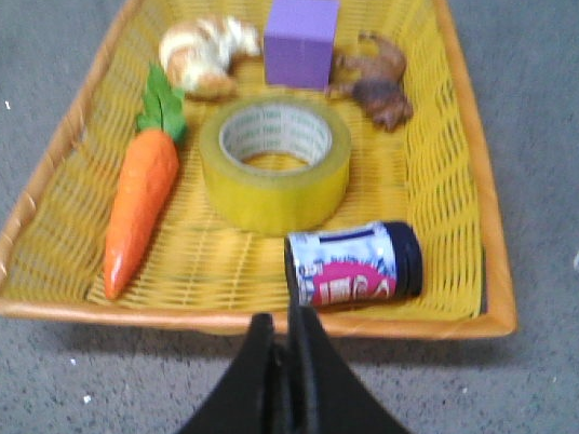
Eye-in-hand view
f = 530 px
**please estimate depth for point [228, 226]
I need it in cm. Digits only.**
39.3

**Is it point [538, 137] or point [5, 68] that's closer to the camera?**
point [538, 137]

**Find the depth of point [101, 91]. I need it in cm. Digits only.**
42.7

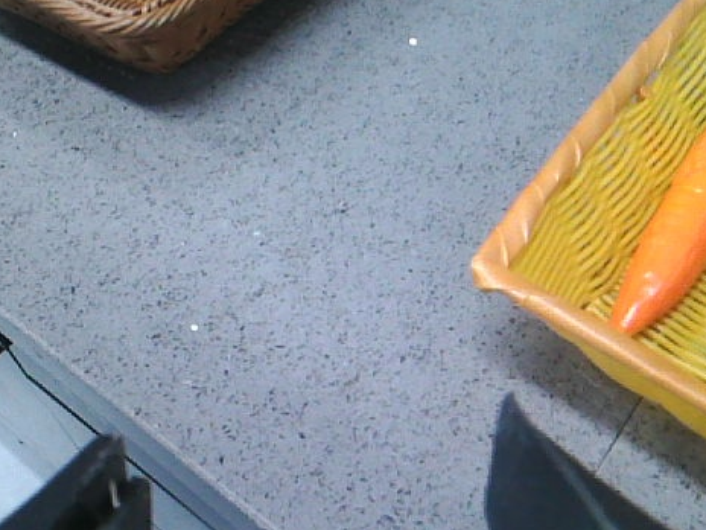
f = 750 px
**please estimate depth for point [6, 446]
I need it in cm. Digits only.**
121.9

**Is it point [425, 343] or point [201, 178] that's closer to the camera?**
point [425, 343]

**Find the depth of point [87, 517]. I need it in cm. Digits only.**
8.9

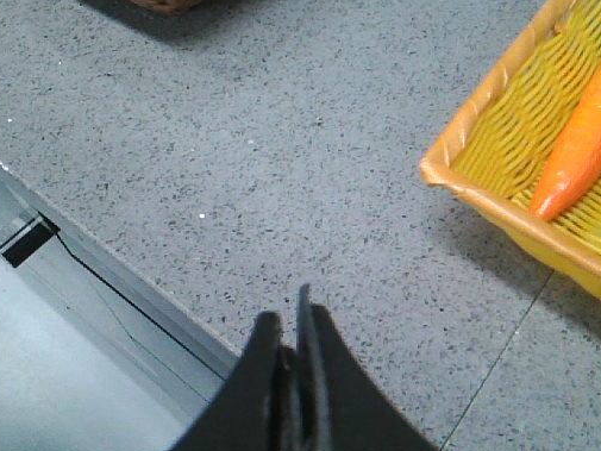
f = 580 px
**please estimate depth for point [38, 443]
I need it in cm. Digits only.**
111.8

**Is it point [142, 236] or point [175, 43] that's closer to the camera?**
point [142, 236]

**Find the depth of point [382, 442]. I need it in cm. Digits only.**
7.2

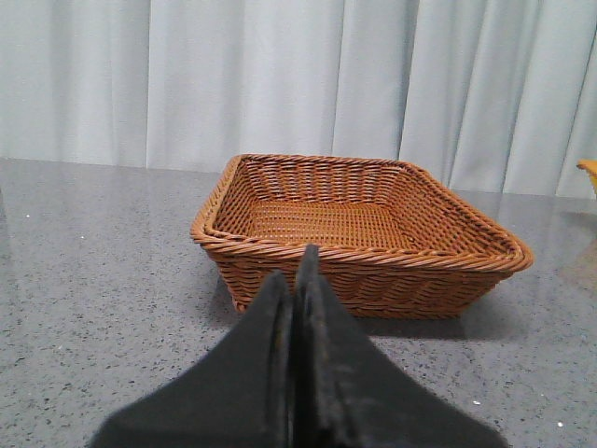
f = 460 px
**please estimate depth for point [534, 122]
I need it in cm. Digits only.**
77.5

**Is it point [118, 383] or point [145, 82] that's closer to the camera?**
point [118, 383]

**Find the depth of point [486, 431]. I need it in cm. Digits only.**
6.0

